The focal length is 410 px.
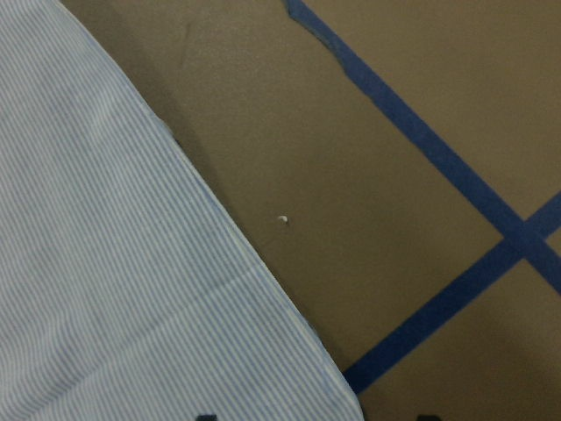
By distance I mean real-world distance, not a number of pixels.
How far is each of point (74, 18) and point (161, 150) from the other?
9.4cm

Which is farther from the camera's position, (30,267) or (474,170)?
(30,267)

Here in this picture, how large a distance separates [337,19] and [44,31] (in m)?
0.156

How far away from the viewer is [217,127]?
19.2 centimetres

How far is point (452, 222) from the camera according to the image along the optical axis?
0.167 m

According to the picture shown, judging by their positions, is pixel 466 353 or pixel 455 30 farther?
pixel 455 30

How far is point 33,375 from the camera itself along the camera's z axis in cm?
17.9

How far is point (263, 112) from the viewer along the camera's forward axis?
18.9 centimetres

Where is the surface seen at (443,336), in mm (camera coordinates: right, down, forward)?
(64, 50, 160)

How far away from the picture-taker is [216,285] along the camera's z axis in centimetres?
17.4

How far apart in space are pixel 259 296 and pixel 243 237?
26 mm

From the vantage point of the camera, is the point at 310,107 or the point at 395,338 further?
the point at 310,107

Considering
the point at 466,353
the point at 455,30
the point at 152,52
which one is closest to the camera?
the point at 466,353

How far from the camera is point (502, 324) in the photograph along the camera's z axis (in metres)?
0.157

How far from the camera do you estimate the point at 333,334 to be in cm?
16.7

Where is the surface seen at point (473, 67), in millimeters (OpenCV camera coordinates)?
(84, -62, 177)

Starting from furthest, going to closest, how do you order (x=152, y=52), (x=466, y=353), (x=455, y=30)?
1. (x=152, y=52)
2. (x=455, y=30)
3. (x=466, y=353)

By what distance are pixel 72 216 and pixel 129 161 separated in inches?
1.49

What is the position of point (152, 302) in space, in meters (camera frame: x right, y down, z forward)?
(-0.057, 0.041, 0.177)

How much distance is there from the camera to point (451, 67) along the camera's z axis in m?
0.178

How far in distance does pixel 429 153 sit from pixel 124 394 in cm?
16.6

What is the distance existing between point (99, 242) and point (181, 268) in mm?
43

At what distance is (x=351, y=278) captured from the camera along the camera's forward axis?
17.0 cm
